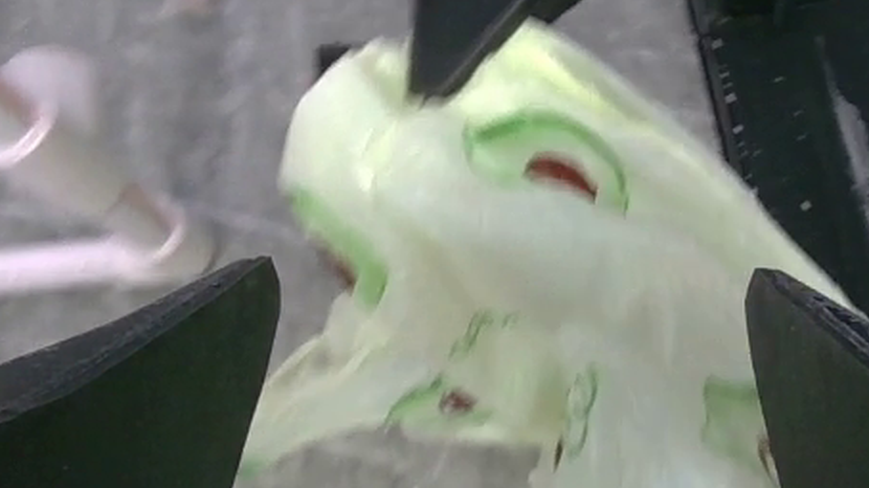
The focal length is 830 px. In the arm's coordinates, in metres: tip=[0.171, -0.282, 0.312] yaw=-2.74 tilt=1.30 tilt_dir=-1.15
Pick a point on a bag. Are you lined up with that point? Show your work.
Bag: at (548, 238)
Where the gripper would land if lowered vertically: (543, 382)
Error right in the picture ≈ 0.003 m
Error up in the picture ≈ 0.032 m
Picture right, in the arm's axes = (cos(yaw), sin(yaw)) = (cos(-2.74), sin(-2.74)) = (-0.920, -0.391)
Picture up, in the arm's axes = (-sin(yaw), cos(yaw)) = (0.391, -0.920)
Move = error right × picture right + error up × picture up = 0.003 × (-0.920, -0.391) + 0.032 × (0.391, -0.920) = (0.010, -0.031) m
Goal = tip + move = (0.171, -0.282) + (0.010, -0.031) = (0.181, -0.313) m
Distance to move = √(0.010² + (-0.031)²) = 0.033 m
Lined up (within 0.02 m)? 0.033 ≥ 0.02, so no
